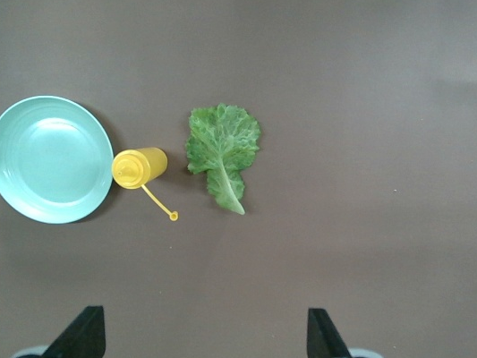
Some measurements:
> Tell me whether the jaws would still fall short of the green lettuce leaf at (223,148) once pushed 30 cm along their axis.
Yes.
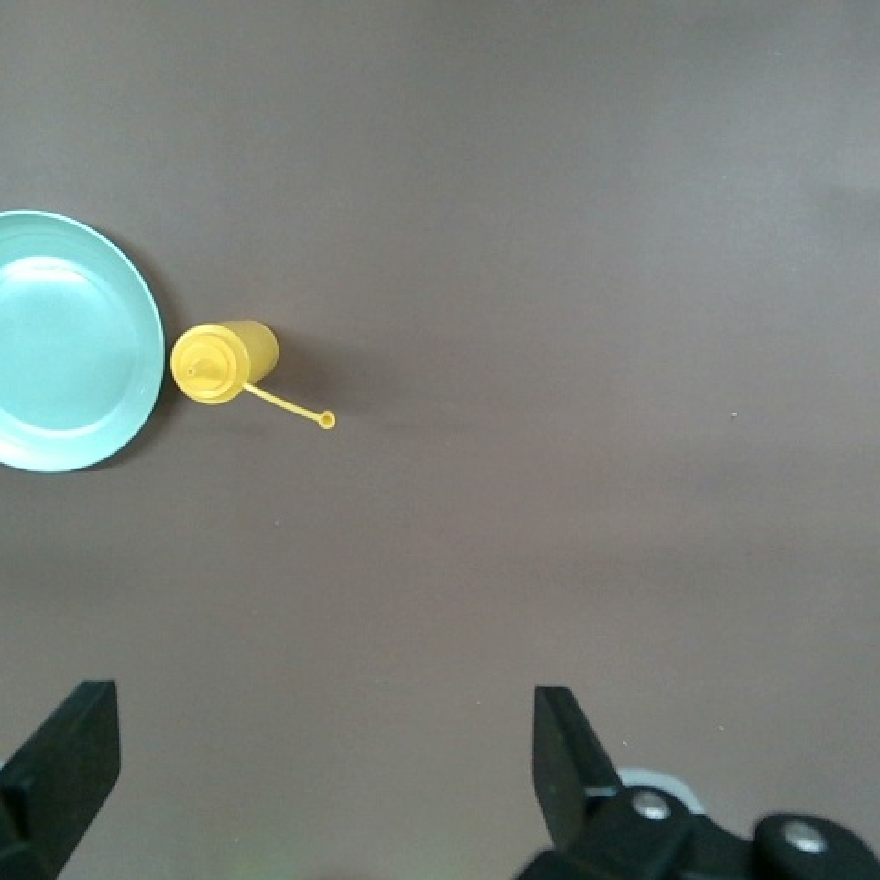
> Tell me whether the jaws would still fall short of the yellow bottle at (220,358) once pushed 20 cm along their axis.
Yes.
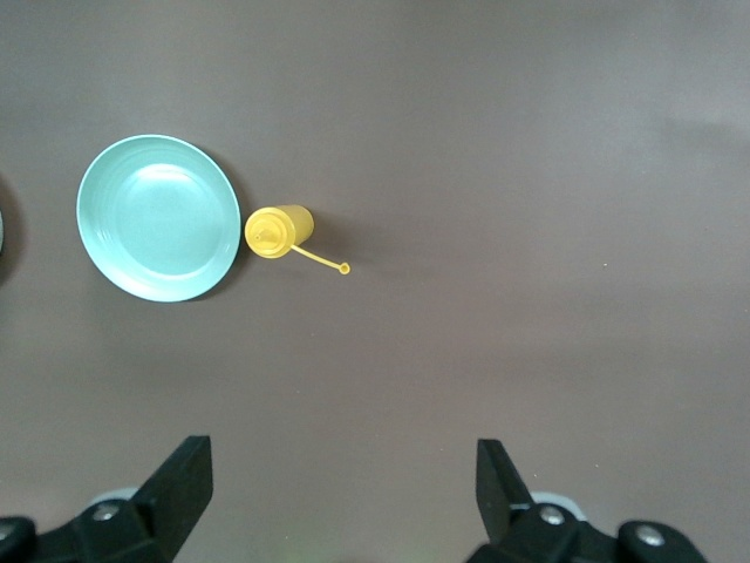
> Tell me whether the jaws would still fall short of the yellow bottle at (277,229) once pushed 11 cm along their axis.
Yes.
